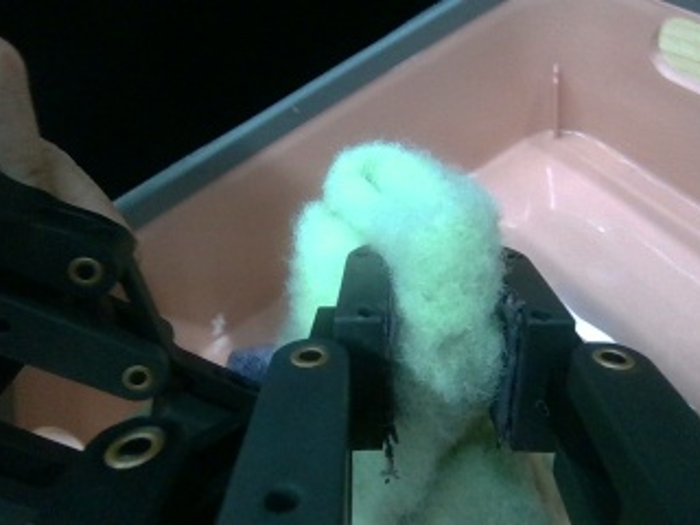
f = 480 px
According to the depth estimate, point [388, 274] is 3.3 in from the camera.
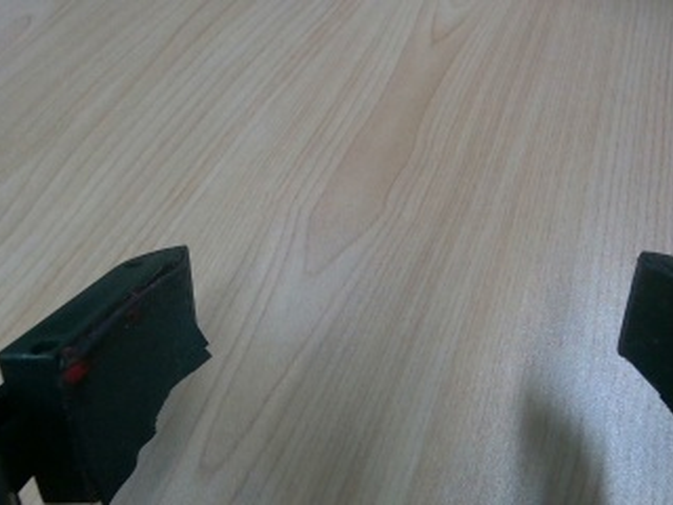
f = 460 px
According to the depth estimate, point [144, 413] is 3.1 in from the camera.
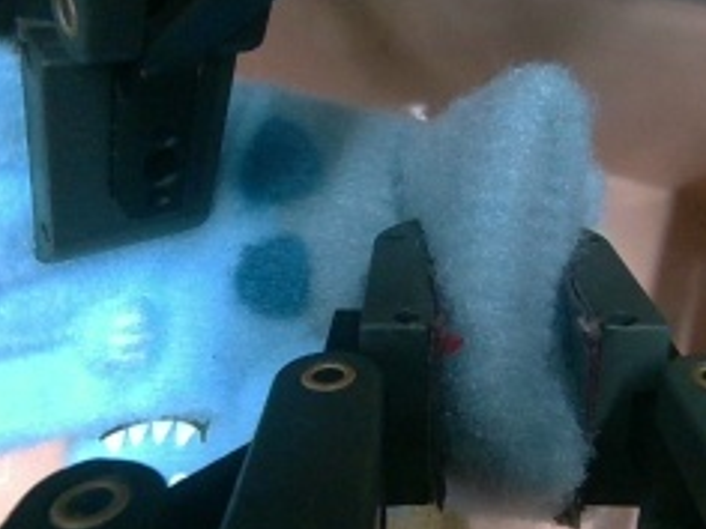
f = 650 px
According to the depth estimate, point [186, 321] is 3.9 in from the camera.
